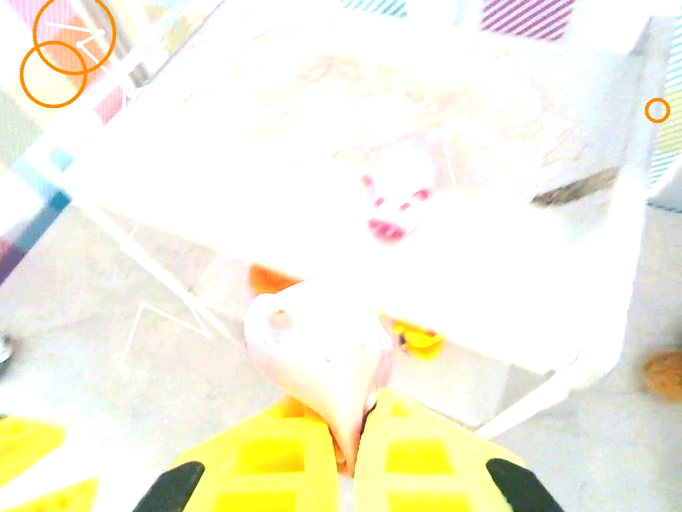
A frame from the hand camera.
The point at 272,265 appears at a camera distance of 20.7 cm.
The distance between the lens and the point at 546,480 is 42.8 cm.
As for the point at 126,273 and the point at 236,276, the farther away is the point at 126,273.
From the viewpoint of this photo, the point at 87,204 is 26.1 cm away.
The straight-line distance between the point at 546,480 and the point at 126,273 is 59.3 cm.
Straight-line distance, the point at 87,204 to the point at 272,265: 14.0 cm.
